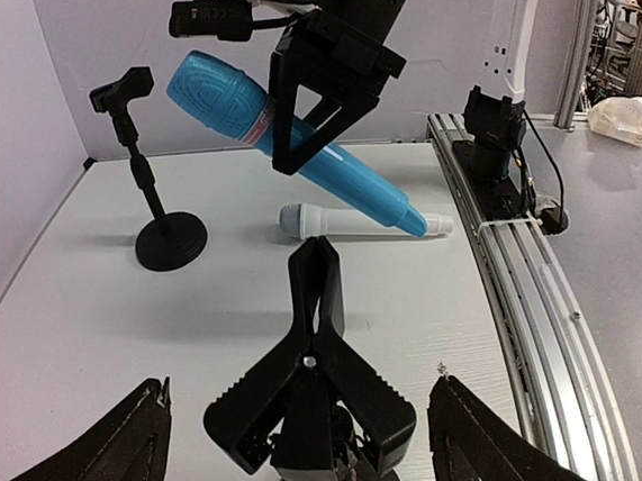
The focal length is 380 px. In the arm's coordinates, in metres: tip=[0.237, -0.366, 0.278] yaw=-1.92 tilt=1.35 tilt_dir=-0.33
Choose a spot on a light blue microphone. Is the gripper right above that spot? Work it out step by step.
Light blue microphone: pixel (215, 92)
Where the gripper would land: (299, 402)
Error right in the picture ≈ -0.051 m
Error up in the picture ≈ 0.181 m
Picture right, in the arm's axes = (cos(yaw), sin(yaw)) = (cos(-1.92), sin(-1.92)) = (-0.342, -0.940)
Picture up, in the arm's axes = (-sin(yaw), cos(yaw)) = (0.940, -0.342)
Move = error right × picture right + error up × picture up = -0.051 × (-0.342, -0.940) + 0.181 × (0.940, -0.342) = (0.188, -0.014) m
Goal = tip + move = (0.237, -0.366) + (0.188, -0.014) = (0.425, -0.380) m
Length of the move = √(0.188² + (-0.014)²) = 0.189 m
Lined up (within 0.02 m)? 0.189 ≥ 0.02, so no
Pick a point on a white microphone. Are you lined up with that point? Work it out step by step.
White microphone: pixel (303, 221)
Where the gripper would land: (299, 402)
Error right in the picture ≈ -0.022 m
Error up in the picture ≈ 0.336 m
Picture right, in the arm's axes = (cos(yaw), sin(yaw)) = (cos(-1.92), sin(-1.92)) = (-0.342, -0.940)
Picture up, in the arm's axes = (-sin(yaw), cos(yaw)) = (0.940, -0.342)
Move = error right × picture right + error up × picture up = -0.022 × (-0.342, -0.940) + 0.336 × (0.940, -0.342) = (0.323, -0.094) m
Goal = tip + move = (0.237, -0.366) + (0.323, -0.094) = (0.560, -0.460) m
Length of the move = √(0.323² + (-0.094)²) = 0.336 m
Lined up (within 0.02 m)? 0.336 ≥ 0.02, so no
